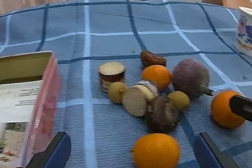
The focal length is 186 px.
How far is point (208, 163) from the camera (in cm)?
8.9
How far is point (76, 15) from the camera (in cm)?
40.8
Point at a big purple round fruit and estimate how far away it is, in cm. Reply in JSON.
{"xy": [191, 73], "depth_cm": 20.6}
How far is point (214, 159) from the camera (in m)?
0.083
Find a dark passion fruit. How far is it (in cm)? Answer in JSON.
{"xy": [162, 115], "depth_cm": 17.6}
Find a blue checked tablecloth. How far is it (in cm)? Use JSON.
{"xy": [129, 21], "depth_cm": 42.0}
